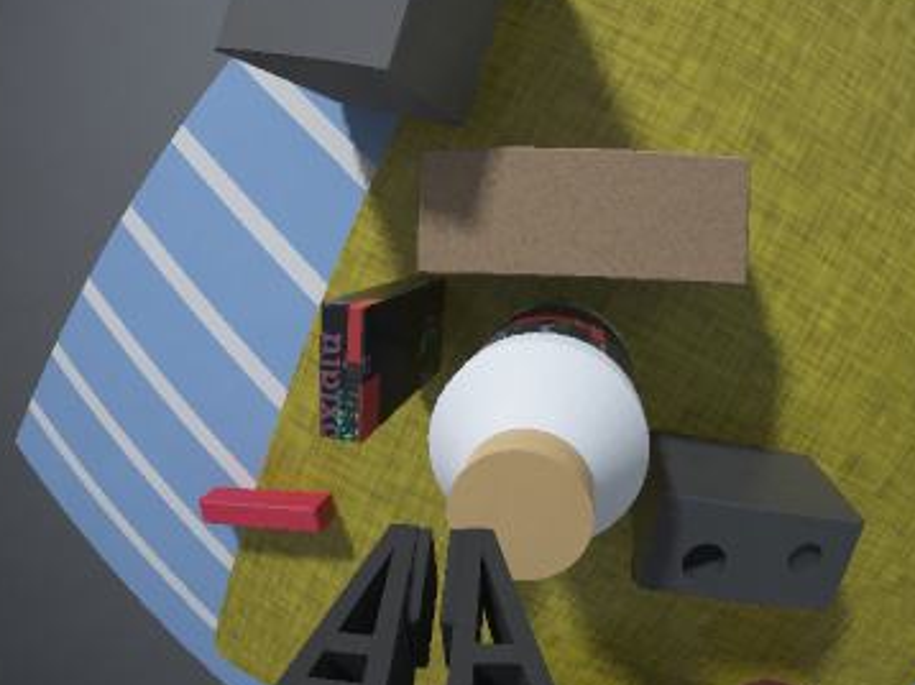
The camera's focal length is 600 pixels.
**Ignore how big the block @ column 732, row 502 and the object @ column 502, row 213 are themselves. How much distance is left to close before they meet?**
0.06 metres

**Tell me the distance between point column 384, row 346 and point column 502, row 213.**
0.05 metres

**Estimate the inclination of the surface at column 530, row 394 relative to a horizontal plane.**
57°

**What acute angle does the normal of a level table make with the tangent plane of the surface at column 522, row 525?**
90°

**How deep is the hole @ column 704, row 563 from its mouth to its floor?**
0.01 metres

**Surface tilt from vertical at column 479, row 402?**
33°

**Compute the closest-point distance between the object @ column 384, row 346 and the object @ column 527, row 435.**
0.02 metres

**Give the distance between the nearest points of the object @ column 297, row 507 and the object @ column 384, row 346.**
0.07 metres

